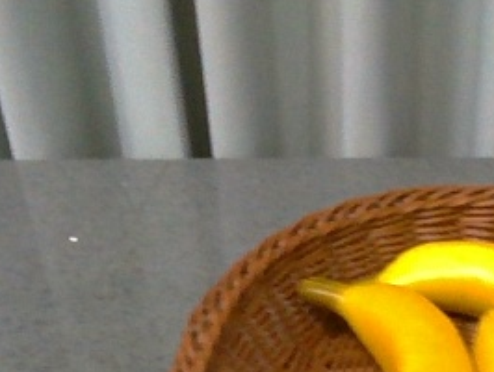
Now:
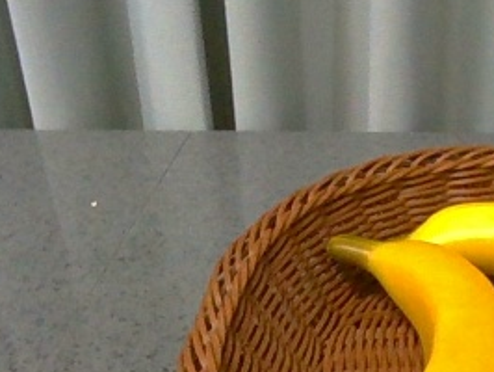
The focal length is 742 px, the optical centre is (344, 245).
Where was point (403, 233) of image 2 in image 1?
[373, 272]
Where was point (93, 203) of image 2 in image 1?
[73, 239]
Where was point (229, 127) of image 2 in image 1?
[205, 150]
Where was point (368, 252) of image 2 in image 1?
[338, 295]
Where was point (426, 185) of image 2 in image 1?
[394, 225]
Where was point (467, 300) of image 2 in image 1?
[432, 346]
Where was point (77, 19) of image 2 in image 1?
[53, 50]
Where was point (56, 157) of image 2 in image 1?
[36, 189]
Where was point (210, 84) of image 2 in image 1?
[187, 112]
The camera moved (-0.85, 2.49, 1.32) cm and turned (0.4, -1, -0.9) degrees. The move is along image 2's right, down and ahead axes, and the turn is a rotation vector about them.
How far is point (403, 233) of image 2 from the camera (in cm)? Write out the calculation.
Same point in image 1: (373, 272)
Lens distortion: small
Without the rotation = (373, 272) rotated by (-0.4, 1, 0.9) degrees = (386, 278)
Disparity in y = 278 − 233 = 45 px
Pixels from centre = 278 − 245 = 33 px
Depth = (focal length × move down − pixels from centre × move ahead) ÷ disparity = (742 × 2.49 − 33 × 1.32) ÷ 45 = (1847.58 − 43.56) ÷ 45 = 1804.02 ÷ 45 = 40.1 cm
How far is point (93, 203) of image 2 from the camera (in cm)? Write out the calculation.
Same point in image 1: (73, 239)
Lens distortion: small
Without the rotation = (73, 239) rotated by (-0.4, 1, 0.9) degrees = (88, 240)
Disparity in y = 240 − 203 = 37 px
Pixels from centre = 240 − 245 = -5 px
Depth = (focal length × move down − pixels from centre × move ahead) ÷ disparity = (742 × 2.49 − (-5) × 1.32) ÷ 37 = (1847.58 − (-6.6)) ÷ 37 = 1854.18 ÷ 37 = 50.1 cm
